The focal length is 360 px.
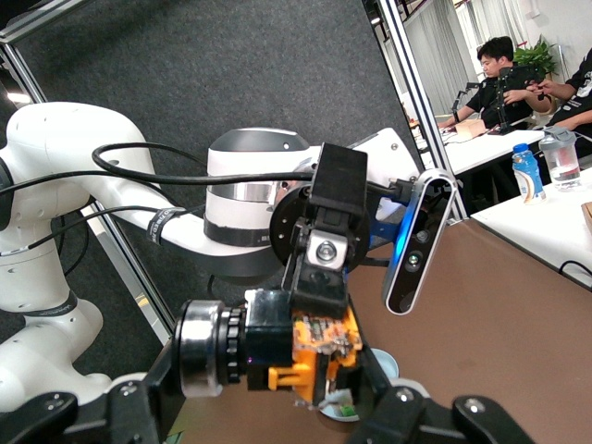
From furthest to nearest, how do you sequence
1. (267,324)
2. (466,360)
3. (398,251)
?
(466,360) > (398,251) > (267,324)

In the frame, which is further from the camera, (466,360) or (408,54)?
(408,54)

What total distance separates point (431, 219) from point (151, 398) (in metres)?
0.190

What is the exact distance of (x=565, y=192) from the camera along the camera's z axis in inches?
43.63

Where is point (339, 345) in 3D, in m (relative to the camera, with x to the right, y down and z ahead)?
(0.014, 0.043, 0.125)

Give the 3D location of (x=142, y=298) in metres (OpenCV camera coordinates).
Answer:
(-0.598, 0.288, 1.373)

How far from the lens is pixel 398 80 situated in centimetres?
124.4

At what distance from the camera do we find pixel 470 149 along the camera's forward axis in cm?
234.0

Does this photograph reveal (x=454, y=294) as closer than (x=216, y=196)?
No

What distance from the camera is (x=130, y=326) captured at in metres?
1.303

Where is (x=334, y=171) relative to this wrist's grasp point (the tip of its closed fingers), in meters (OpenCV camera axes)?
(0.031, -0.088, 0.031)

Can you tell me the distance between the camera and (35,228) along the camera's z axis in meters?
0.578

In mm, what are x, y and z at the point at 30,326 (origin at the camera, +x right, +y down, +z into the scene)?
(-492, 189, 652)

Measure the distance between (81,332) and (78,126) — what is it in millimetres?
465

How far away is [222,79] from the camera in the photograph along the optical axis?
1246mm

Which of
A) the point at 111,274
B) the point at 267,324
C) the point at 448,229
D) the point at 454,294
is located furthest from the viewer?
the point at 111,274

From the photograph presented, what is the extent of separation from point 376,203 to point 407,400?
6.27 inches

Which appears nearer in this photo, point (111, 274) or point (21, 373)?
point (21, 373)

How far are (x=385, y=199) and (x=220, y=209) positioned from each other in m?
0.146

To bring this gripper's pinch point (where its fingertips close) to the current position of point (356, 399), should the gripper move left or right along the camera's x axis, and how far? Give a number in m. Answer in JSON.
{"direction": "right", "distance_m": 0.032}

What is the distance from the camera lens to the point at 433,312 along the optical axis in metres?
0.854

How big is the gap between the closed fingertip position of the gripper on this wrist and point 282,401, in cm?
70.6

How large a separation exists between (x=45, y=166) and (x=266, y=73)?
0.941 metres

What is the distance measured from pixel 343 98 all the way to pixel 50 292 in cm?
103.1

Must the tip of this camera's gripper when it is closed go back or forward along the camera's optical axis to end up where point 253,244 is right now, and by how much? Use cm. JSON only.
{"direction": "forward", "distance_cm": 15.5}

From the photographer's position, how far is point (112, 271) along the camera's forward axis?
1.337 metres

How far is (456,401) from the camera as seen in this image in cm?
10.4
